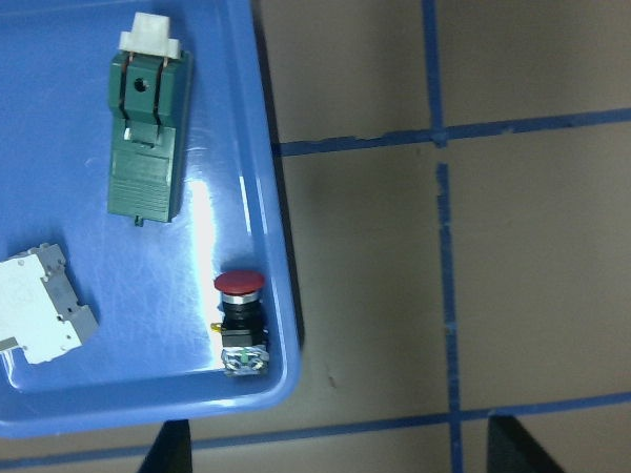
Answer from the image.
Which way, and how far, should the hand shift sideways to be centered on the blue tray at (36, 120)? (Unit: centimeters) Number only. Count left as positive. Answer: +20.3
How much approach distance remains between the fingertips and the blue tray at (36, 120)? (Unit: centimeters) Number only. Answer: 20.7
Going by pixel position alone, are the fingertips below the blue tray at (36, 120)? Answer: yes
